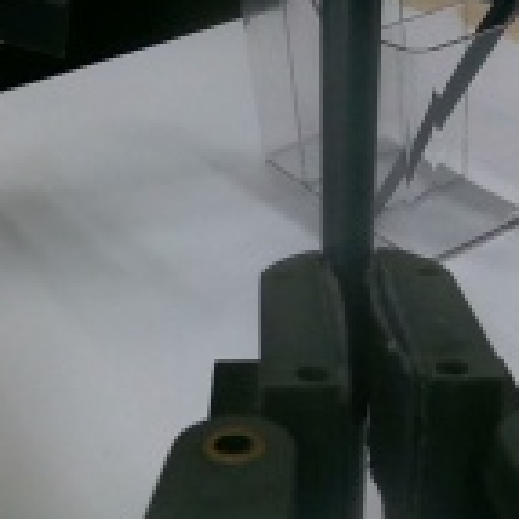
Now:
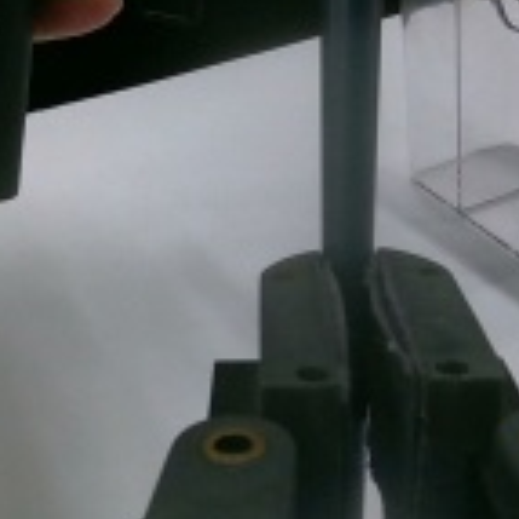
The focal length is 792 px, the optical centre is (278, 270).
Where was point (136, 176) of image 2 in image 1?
[11, 172]
